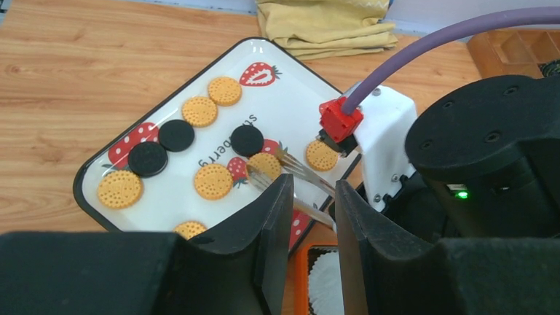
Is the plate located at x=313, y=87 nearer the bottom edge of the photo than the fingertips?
No

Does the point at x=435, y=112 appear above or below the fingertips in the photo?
Above

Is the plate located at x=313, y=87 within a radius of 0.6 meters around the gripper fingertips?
Yes

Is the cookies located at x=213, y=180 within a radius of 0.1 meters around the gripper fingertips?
No

